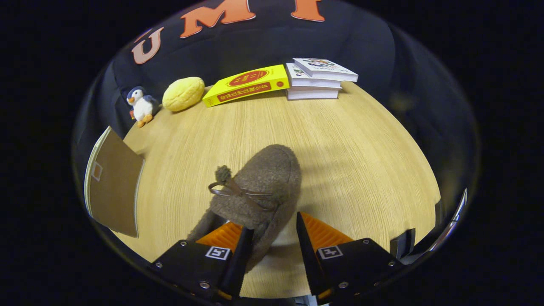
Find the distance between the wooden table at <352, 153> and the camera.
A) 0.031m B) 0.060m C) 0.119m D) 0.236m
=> D
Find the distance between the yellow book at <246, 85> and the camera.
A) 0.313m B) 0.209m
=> A
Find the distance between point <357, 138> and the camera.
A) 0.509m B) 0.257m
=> B
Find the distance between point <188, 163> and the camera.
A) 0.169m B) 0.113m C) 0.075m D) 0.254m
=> D
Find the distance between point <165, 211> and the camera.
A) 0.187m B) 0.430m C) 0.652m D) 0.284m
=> A
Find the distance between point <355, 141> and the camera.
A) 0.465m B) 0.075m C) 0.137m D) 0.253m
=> D
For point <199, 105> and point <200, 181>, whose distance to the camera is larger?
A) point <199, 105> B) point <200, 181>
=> A
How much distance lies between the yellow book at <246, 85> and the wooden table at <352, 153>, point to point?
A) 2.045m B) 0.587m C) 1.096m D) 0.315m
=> D
